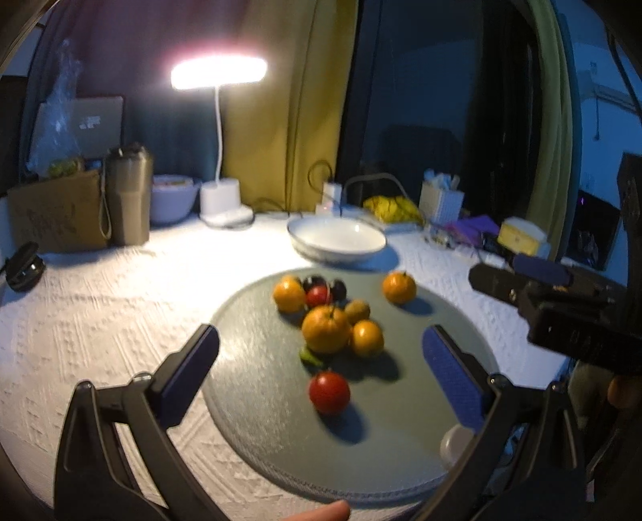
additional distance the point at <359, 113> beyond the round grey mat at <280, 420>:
17.1 inches
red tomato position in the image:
<329, 392>
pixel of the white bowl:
<337, 241>
